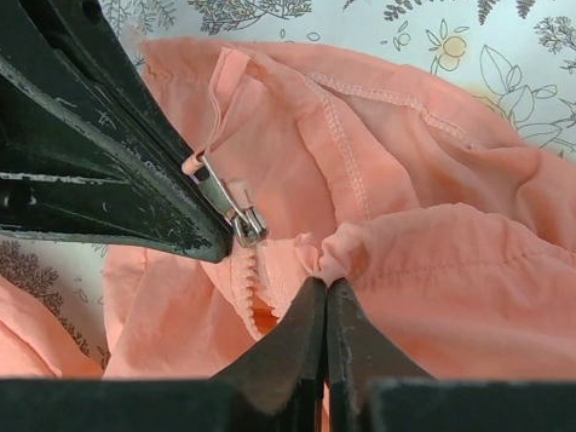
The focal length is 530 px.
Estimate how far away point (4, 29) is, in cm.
13.2
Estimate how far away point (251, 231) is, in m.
0.162
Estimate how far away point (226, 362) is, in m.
0.207
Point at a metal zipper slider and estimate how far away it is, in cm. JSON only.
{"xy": [243, 218], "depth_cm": 16.3}
